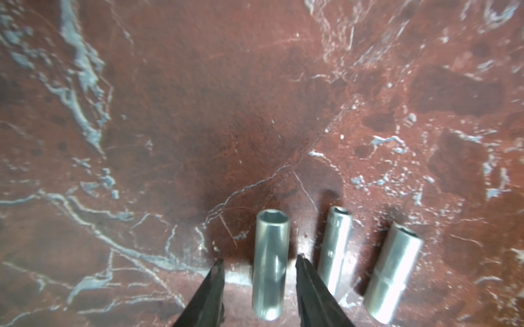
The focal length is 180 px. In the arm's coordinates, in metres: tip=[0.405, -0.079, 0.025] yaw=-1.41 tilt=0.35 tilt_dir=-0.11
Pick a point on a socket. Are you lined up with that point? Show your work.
Socket: at (270, 272)
Spot straight below the gripper: (261, 266)
Error right in the picture ≈ 0.004 m
Error up in the picture ≈ 0.003 m
Picture right, in the arm's axes = (cos(yaw), sin(yaw)) = (cos(-1.41), sin(-1.41)) = (0.160, -0.987)
Picture up, in the arm's axes = (-sin(yaw), cos(yaw)) = (0.987, 0.160)
Move = error right × picture right + error up × picture up = 0.004 × (0.160, -0.987) + 0.003 × (0.987, 0.160) = (0.004, -0.003) m
New position = tip + move = (0.405, -0.079) + (0.004, -0.003) = (0.409, -0.082) m
Length of the move = √(0.004² + (-0.003)²) = 0.005 m
Lined up (within 0.02 m)? 0.005 < 0.02, so yes
